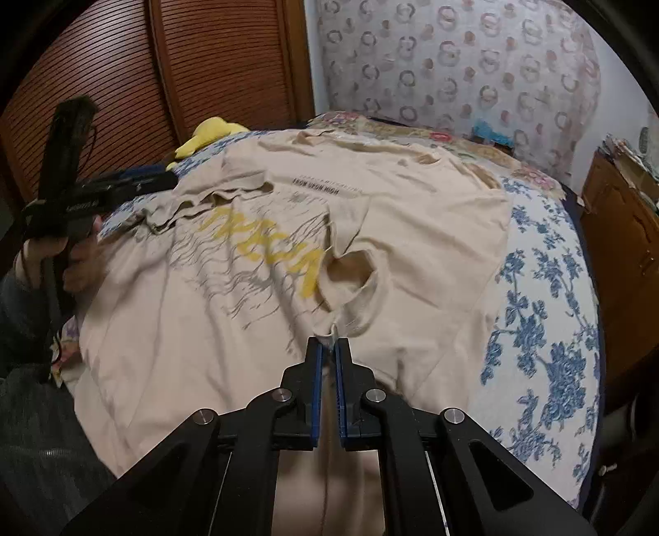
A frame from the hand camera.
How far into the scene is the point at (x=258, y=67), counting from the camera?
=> Roughly 850 millimetres
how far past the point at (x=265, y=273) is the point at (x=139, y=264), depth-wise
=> Roughly 27 millimetres
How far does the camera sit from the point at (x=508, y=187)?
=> Roughly 239 millimetres
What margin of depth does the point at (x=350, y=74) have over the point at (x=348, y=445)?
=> Roughly 1513 millimetres
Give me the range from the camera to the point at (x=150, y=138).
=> Roughly 657 millimetres
